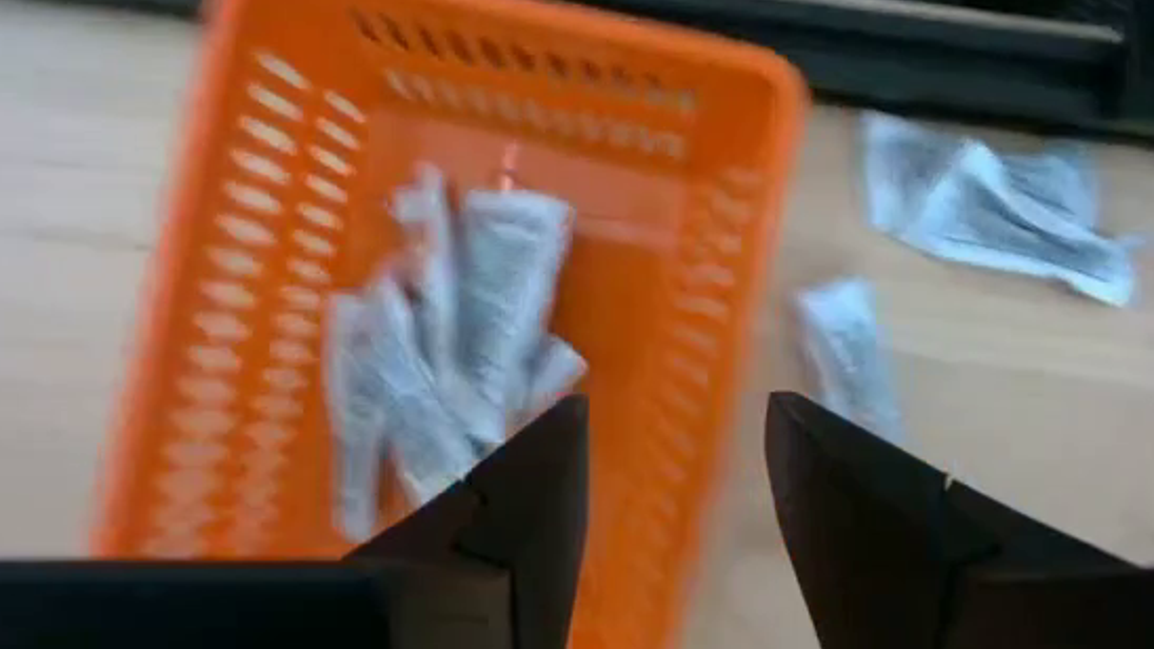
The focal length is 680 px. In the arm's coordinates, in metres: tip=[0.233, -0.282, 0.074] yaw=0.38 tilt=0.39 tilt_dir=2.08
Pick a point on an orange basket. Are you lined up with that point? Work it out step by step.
Orange basket: pixel (611, 300)
Going straight down, the gripper lands at: (665, 389)
Offset right in the image ≈ -0.013 m
Offset up in the image ≈ 0.021 m
Image right, in the arm's axes = (cos(yaw), sin(yaw)) = (cos(0.38), sin(0.38)) = (0.929, 0.371)
Image up, in the arm's axes = (-sin(yaw), cos(yaw)) = (-0.371, 0.929)
Move = offset right × image right + offset up × image up = -0.013 × (0.929, 0.371) + 0.021 × (-0.371, 0.929) = (-0.020, 0.015) m
Goal = tip + move = (0.233, -0.282) + (-0.020, 0.015) = (0.213, -0.267) m
Distance to move = √((-0.020)² + 0.015²) = 0.025 m
Lined up (within 0.02 m)? 0.025 ≥ 0.02, so no
